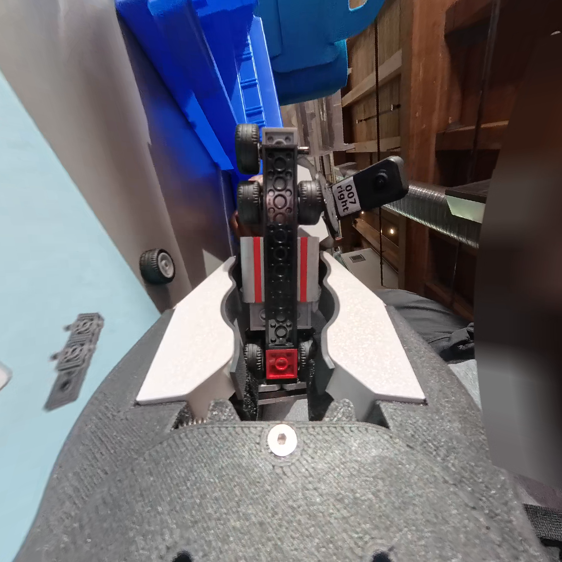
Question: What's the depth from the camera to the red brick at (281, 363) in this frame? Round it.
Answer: 12 centimetres.

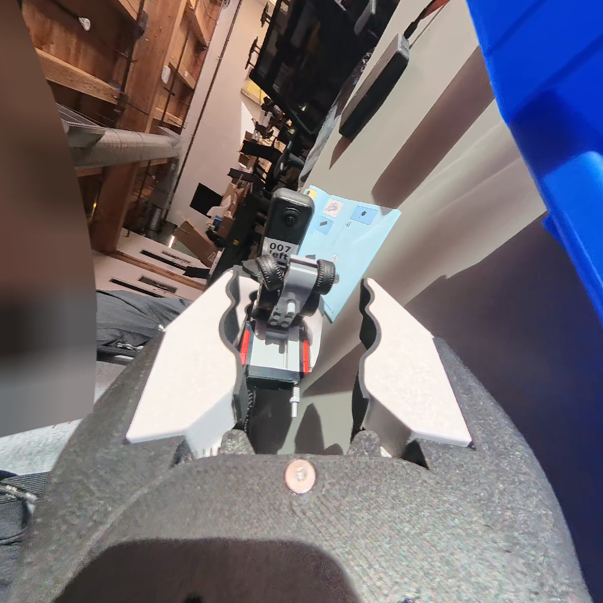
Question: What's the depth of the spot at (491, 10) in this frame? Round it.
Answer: 9 centimetres.

